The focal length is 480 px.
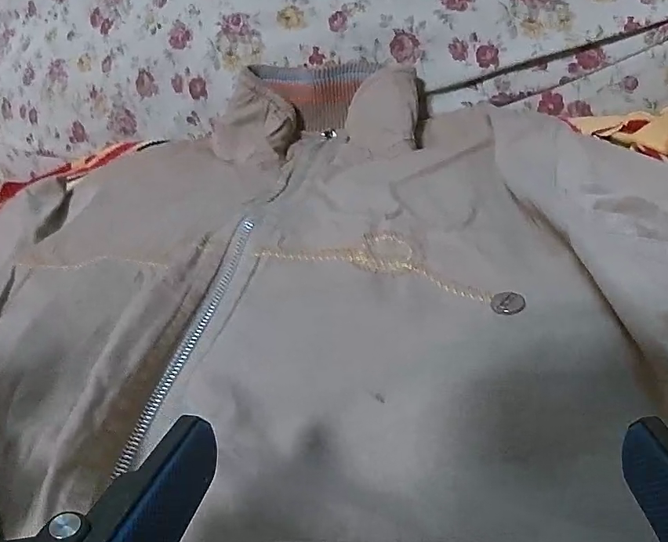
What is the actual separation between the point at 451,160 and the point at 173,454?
0.249 meters

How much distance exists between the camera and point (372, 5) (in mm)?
359

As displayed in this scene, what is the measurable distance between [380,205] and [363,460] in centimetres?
15.9

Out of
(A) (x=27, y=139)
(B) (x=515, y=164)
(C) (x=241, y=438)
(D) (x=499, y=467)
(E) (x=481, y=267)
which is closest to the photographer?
(D) (x=499, y=467)

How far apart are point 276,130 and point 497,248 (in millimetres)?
218

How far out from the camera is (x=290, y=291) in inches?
9.06

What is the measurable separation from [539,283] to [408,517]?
0.122m

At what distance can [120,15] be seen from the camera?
0.438 meters

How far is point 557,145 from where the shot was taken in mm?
253

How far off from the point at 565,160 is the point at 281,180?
0.612 feet

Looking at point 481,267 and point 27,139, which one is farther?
point 27,139

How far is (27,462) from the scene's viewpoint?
154 mm

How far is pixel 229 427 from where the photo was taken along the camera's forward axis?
16.6cm

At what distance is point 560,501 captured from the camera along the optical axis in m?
0.120

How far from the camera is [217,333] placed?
0.219m

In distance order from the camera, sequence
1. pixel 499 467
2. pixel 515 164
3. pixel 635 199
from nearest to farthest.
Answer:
pixel 499 467, pixel 635 199, pixel 515 164

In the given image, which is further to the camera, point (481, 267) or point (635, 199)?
point (481, 267)

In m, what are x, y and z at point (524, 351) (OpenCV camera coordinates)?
(0.070, 0.030, 0.169)

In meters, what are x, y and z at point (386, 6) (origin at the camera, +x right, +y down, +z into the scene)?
(0.036, -0.219, 0.356)

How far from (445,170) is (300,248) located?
10.3 centimetres

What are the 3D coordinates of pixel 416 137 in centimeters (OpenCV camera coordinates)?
(5.7, -9.6, 33.4)

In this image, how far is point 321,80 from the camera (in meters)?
0.380
